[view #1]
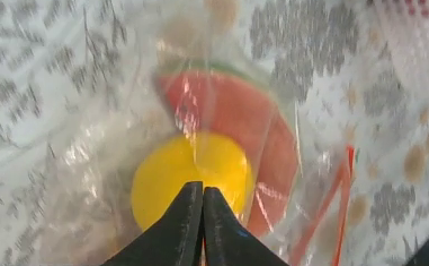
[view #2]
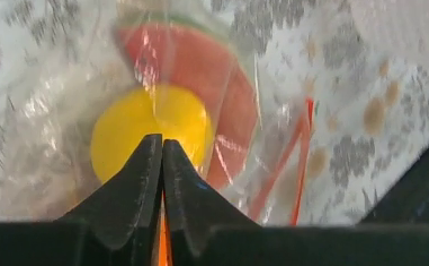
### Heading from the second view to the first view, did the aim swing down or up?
up

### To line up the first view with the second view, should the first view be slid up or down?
up

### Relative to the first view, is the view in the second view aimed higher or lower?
lower

